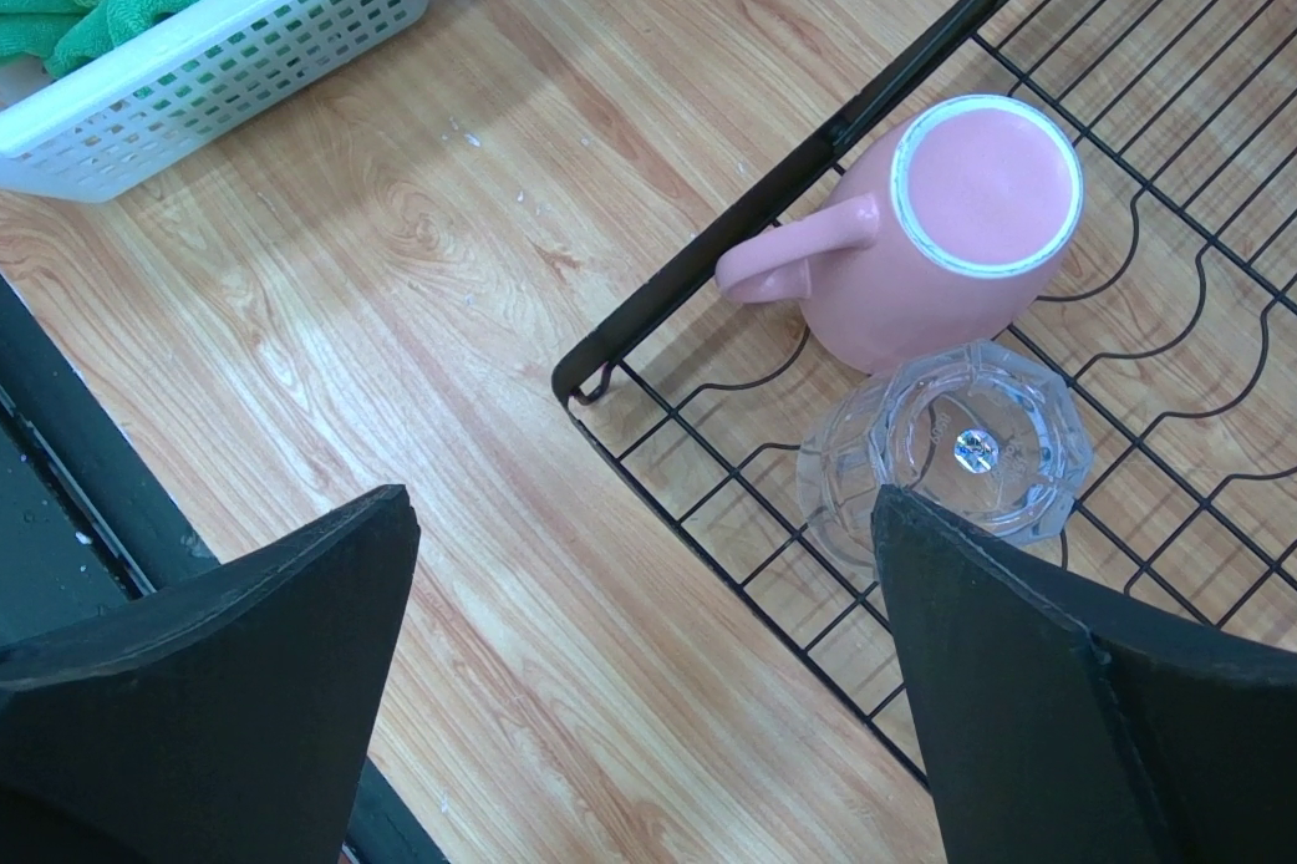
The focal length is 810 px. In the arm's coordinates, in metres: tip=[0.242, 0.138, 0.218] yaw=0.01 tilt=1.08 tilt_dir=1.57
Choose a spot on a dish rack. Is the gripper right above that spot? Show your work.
Dish rack: pixel (1239, 330)
Going straight down, the gripper lands at: (644, 543)
Error right in the picture ≈ 0.267 m
Error up in the picture ≈ 0.092 m
Picture right, in the arm's axes = (cos(yaw), sin(yaw)) = (cos(0.01), sin(0.01)) = (1.000, 0.010)
Picture up, in the arm's axes = (-sin(yaw), cos(yaw)) = (-0.010, 1.000)
Move = error right · picture right + error up · picture up = 0.267 · (1.000, 0.010) + 0.092 · (-0.010, 1.000) = (0.266, 0.095) m
Goal = tip + move = (0.242, 0.138) + (0.266, 0.095) = (0.508, 0.233) m
Distance to move = √(0.266² + 0.095²) = 0.282 m
Lined up (within 0.02 m)? 0.282 ≥ 0.02, so no
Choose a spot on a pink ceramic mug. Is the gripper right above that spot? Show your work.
Pink ceramic mug: pixel (924, 255)
Going straight down, the gripper lands at: (644, 543)
Error right in the picture ≈ 0.083 m
Error up in the picture ≈ 0.078 m
Picture right, in the arm's axes = (cos(yaw), sin(yaw)) = (cos(0.01), sin(0.01)) = (1.000, 0.010)
Picture up, in the arm's axes = (-sin(yaw), cos(yaw)) = (-0.010, 1.000)
Move = error right · picture right + error up · picture up = 0.083 · (1.000, 0.010) + 0.078 · (-0.010, 1.000) = (0.082, 0.079) m
Goal = tip + move = (0.242, 0.138) + (0.082, 0.079) = (0.324, 0.217) m
Distance to move = √(0.082² + 0.079²) = 0.114 m
Lined up (within 0.02 m)? 0.114 ≥ 0.02, so no
